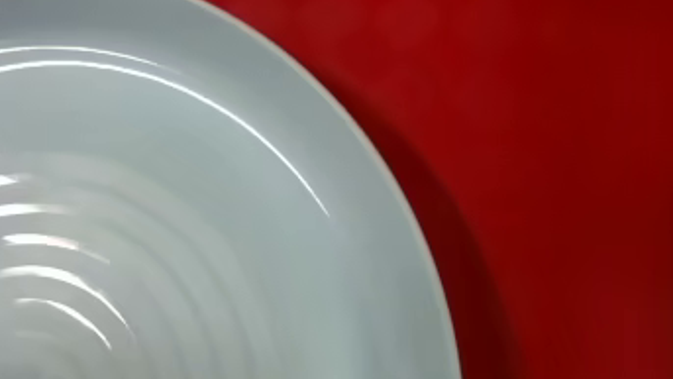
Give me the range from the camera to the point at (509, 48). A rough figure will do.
The depth of the point at (509, 48) is 15 cm.
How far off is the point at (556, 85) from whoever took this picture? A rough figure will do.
In camera coordinates, the point at (556, 85) has a depth of 14 cm.
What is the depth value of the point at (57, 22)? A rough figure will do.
In camera coordinates, the point at (57, 22) has a depth of 15 cm.
